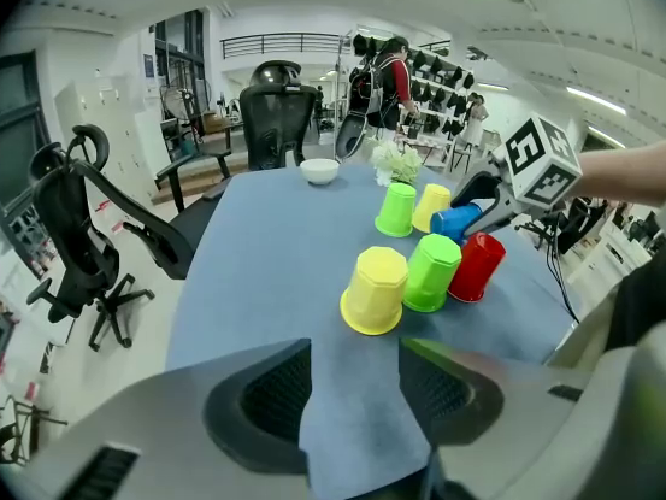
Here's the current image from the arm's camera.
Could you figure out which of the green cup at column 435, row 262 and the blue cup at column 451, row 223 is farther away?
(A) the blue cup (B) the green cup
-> A
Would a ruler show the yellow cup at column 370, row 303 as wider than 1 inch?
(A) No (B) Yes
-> B
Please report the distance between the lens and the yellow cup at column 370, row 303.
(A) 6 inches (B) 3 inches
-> A
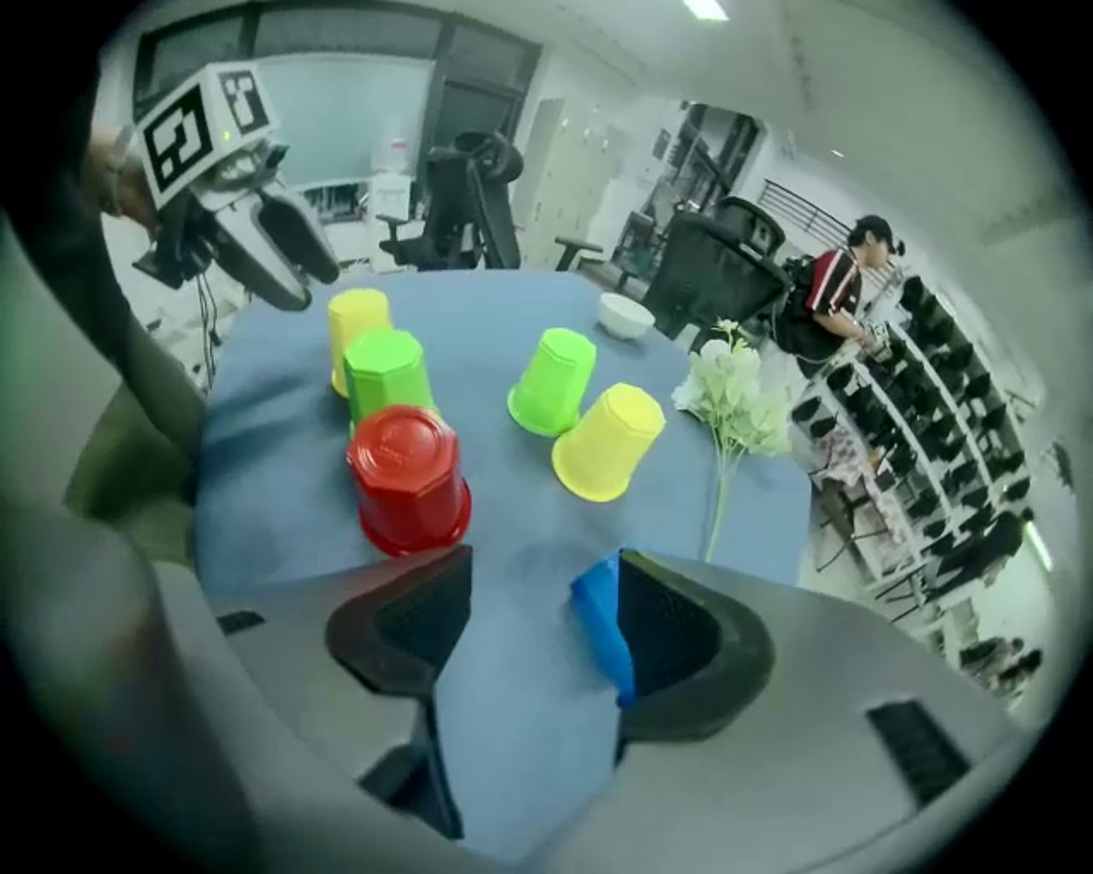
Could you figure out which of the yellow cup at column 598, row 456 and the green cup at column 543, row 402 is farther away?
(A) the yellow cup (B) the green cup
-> B
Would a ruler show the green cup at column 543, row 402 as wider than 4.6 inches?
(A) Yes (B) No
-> B
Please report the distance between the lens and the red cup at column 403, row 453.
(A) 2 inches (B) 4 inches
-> B
